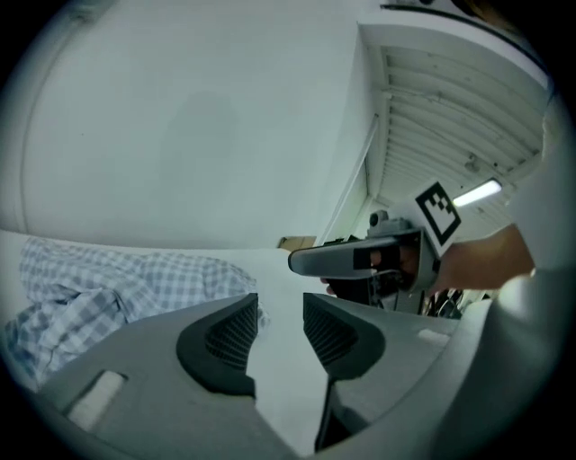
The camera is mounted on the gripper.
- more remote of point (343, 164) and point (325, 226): point (325, 226)
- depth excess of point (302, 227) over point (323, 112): 450 mm
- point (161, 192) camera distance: 277 mm
